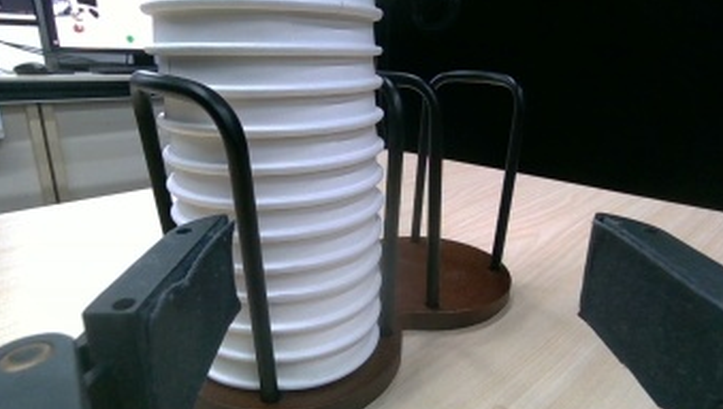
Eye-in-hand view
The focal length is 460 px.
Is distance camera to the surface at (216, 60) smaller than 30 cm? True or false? True.
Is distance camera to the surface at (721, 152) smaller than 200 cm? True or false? True.
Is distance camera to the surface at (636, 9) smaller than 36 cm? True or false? False.
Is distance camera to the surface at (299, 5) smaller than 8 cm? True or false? False.
